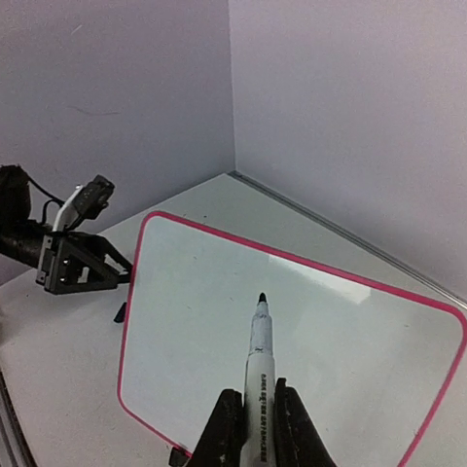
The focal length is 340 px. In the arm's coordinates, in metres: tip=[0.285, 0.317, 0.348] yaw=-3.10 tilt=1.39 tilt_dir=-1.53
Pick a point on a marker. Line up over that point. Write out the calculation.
Marker: pixel (261, 360)
Spot straight below the gripper: (263, 401)
Error right in the image: about 0.000 m
Error up in the image: about 0.014 m
Image right, in the arm's axes = (cos(yaw), sin(yaw)) = (cos(-3.10), sin(-3.10)) = (-0.999, -0.042)
Image up, in the arm's axes = (-sin(yaw), cos(yaw)) = (0.042, -0.999)
Move = error right * image right + error up * image up = 0.000 * (-0.999, -0.042) + 0.014 * (0.042, -0.999) = (0.001, -0.014) m
Goal = tip + move = (0.285, 0.317) + (0.001, -0.014) = (0.286, 0.303) m
Length of the move = sqrt(0.001^2 + (-0.014)^2) = 0.014 m
Lined up to begin with (within 0.02 m)? 0.014 < 0.02, so yes
